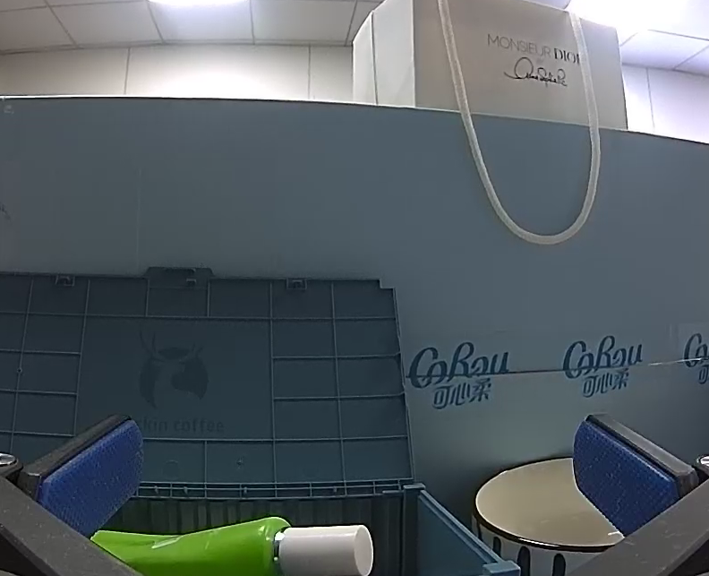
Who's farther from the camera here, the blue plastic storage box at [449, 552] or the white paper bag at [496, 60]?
the white paper bag

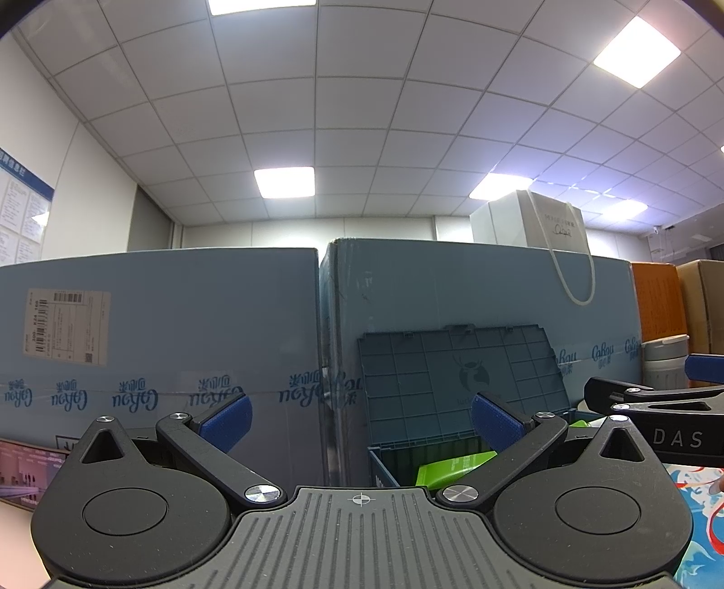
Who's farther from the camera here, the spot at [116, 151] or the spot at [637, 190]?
the spot at [637, 190]

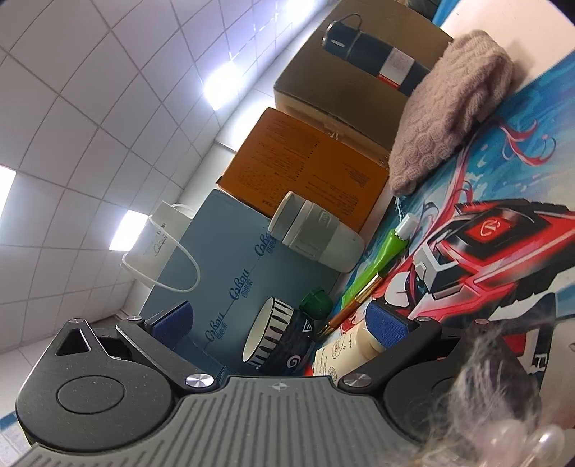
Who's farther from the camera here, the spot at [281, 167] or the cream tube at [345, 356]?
the spot at [281, 167]

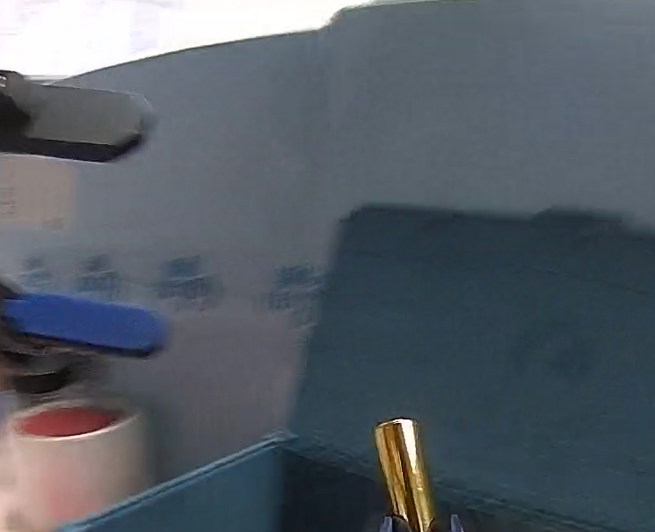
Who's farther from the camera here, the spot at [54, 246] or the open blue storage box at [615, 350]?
the spot at [54, 246]

